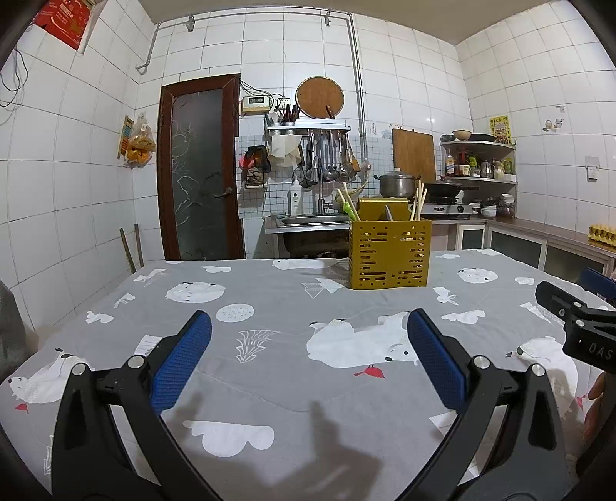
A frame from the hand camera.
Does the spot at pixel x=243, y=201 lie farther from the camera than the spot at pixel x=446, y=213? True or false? True
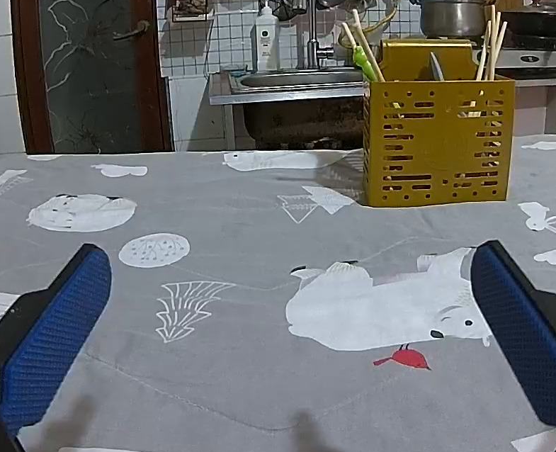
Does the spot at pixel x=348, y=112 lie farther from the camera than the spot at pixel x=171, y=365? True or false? True
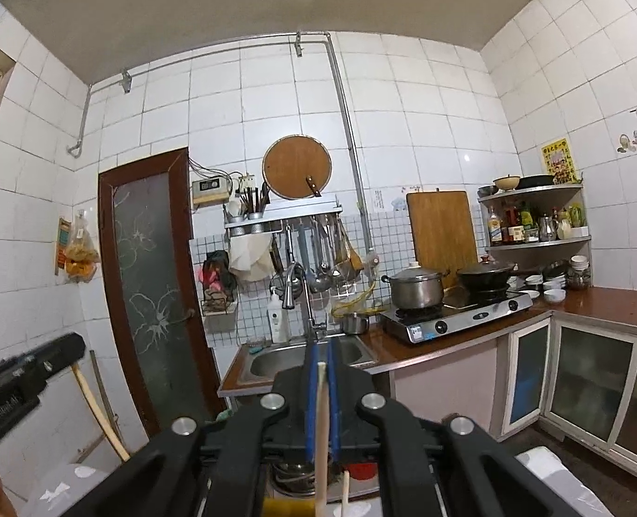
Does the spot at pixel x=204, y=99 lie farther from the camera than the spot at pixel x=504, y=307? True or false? True
